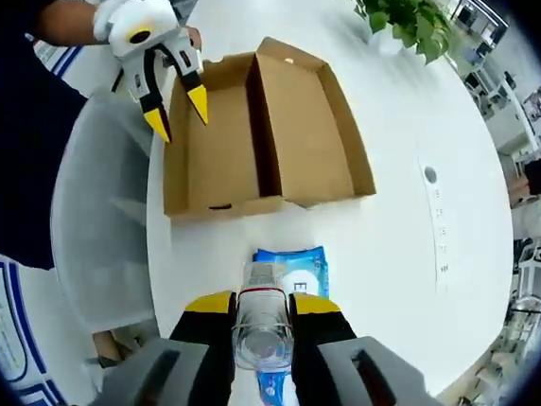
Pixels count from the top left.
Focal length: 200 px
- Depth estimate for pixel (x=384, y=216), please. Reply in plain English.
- 13 in, roughly.
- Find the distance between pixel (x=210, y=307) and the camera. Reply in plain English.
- Looks like 3 in.
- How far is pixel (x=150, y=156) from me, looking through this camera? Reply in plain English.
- About 14 in from the camera.
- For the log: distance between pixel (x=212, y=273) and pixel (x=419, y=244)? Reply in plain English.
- I get 15 in.
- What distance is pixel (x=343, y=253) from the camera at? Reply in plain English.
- It's about 12 in away.
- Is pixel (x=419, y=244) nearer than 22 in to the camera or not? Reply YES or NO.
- YES
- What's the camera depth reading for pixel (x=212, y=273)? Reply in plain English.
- It's 12 in away.
